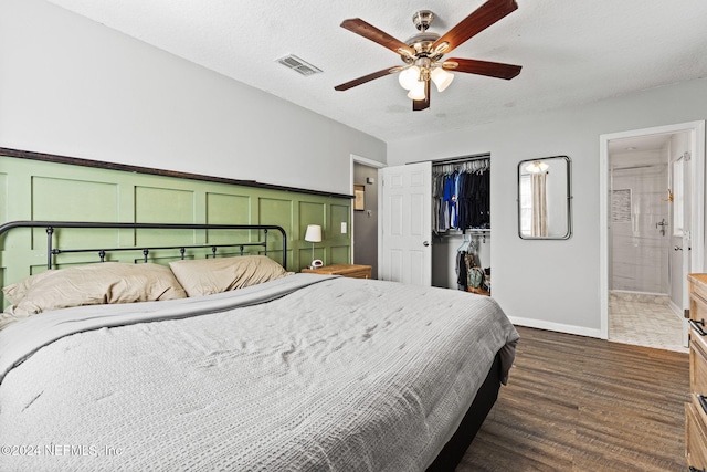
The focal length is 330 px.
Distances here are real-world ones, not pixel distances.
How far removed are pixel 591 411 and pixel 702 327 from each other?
1.18m

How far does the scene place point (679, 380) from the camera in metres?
2.50

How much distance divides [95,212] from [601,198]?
4.60 meters

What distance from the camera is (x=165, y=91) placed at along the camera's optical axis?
253 cm

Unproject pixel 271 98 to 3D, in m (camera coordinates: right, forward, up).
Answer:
(-0.84, 3.35, 1.41)

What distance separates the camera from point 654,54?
260 centimetres

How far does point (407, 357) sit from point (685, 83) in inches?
158

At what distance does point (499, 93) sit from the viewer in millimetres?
3314

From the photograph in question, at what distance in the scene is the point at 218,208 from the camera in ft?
9.40

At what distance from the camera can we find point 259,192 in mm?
3201

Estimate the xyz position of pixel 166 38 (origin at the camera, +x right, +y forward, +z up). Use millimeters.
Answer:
(-1359, 2365, 1435)

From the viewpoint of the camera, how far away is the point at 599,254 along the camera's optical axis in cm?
355

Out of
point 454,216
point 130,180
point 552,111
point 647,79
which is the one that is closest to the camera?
point 130,180

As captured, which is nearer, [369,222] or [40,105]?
[40,105]

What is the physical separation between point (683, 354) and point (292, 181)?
4.14 metres

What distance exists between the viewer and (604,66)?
2795mm

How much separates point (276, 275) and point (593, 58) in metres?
3.14

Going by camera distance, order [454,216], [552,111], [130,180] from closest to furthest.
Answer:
[130,180] → [552,111] → [454,216]

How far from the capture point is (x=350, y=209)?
4.47 meters

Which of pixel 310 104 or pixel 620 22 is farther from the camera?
pixel 310 104

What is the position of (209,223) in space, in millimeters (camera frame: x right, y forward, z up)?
(-1235, 2793, 104)

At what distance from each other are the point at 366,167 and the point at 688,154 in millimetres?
3801

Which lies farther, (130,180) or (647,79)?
(647,79)
